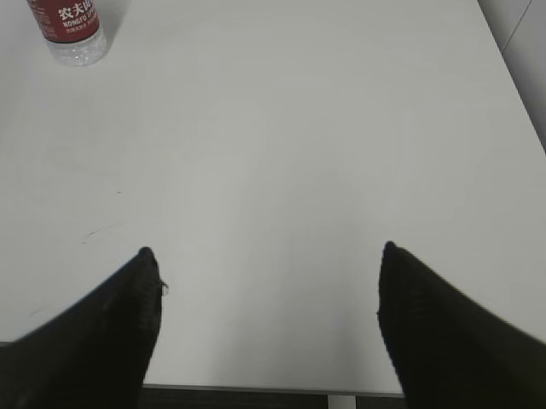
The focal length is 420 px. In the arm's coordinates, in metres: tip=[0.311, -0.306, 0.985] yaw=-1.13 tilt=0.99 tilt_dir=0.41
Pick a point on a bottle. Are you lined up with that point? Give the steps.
Bottle: at (69, 23)
Spot straight below the gripper: (251, 382)
Gap right in the picture ≈ -0.192 m
Gap up in the picture ≈ 0.338 m
Picture right, in the arm's axes = (cos(yaw), sin(yaw)) = (cos(-1.13), sin(-1.13)) = (0.427, -0.904)
Picture up, in the arm's axes = (-sin(yaw), cos(yaw)) = (0.904, 0.427)
Move = gap right * picture right + gap up * picture up = -0.192 * (0.427, -0.904) + 0.338 * (0.904, 0.427) = (0.224, 0.318) m
New position = tip + move = (0.311, -0.306) + (0.224, 0.318) = (0.535, 0.012) m
Distance to move = sqrt(0.224^2 + 0.318^2) = 0.389 m
Lined up (within 0.02 m)? 0.389 >= 0.02, so no
